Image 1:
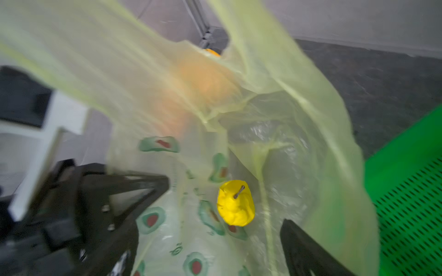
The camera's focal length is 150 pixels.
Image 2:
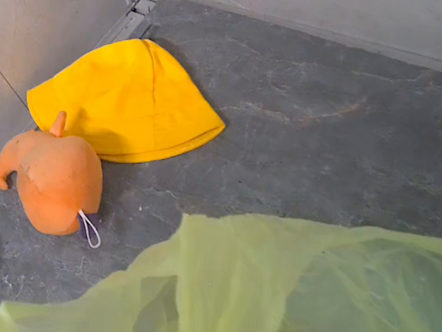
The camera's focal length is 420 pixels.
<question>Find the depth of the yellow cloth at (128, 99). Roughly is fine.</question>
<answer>572 mm</answer>
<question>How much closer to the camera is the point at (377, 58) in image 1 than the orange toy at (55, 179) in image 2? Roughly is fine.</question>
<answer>139 mm</answer>
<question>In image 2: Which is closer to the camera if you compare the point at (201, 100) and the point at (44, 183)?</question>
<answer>The point at (44, 183)</answer>
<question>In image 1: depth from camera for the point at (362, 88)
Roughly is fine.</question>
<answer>306 mm</answer>
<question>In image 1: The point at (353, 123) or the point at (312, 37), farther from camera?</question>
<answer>The point at (312, 37)</answer>
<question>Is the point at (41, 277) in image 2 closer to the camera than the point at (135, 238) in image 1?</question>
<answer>Nope</answer>
